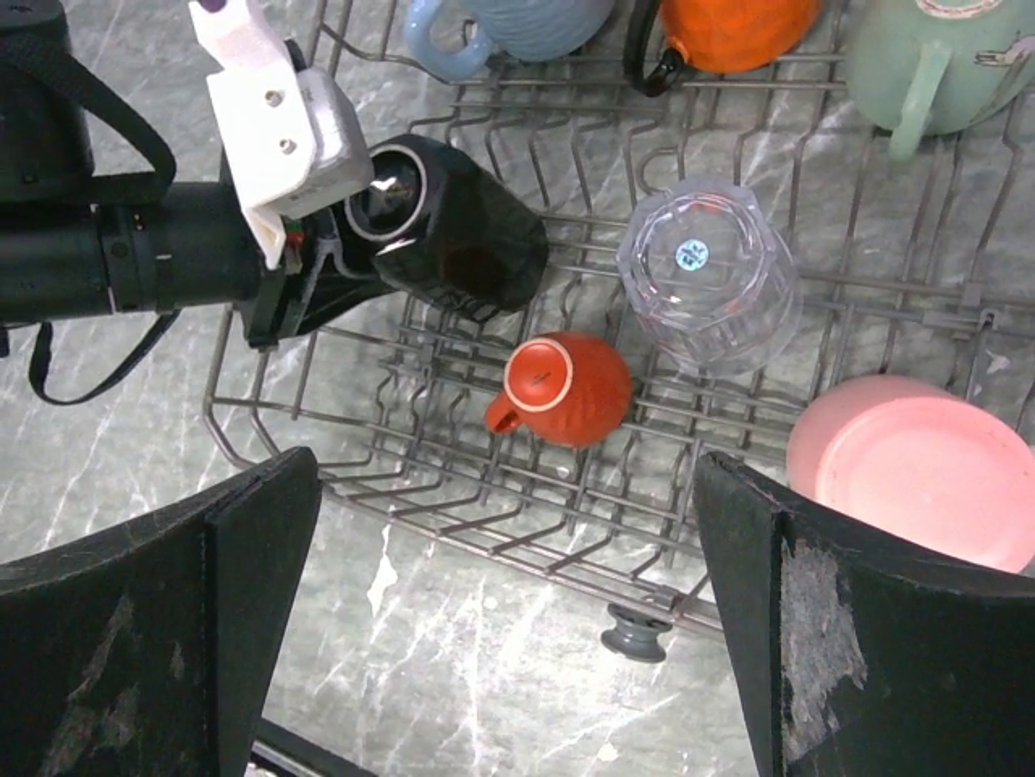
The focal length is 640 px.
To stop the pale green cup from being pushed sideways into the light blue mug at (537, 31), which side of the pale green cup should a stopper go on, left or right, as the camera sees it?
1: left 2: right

1

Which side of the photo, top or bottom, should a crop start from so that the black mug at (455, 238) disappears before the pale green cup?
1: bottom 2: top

1

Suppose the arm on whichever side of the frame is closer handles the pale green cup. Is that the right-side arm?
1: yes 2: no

1

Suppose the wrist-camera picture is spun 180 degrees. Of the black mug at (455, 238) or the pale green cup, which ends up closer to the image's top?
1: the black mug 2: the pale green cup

1

